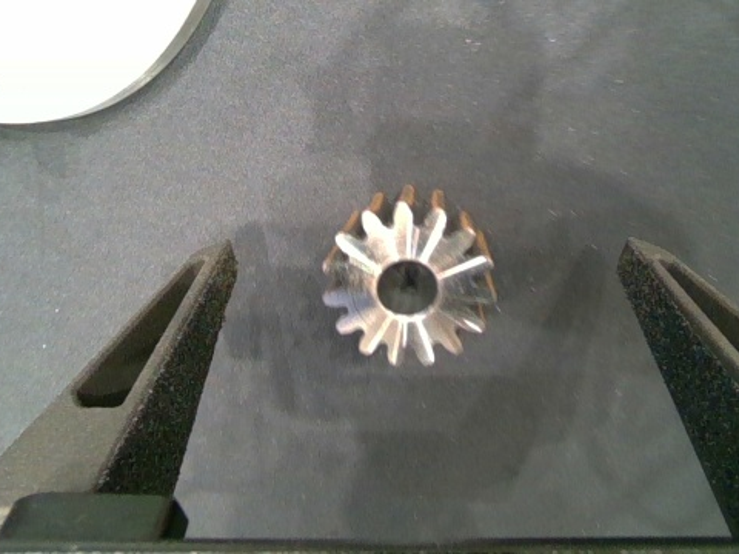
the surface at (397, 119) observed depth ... 13 cm
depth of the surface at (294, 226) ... 15 cm
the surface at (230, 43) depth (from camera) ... 13 cm
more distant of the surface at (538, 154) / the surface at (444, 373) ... The surface at (444, 373)
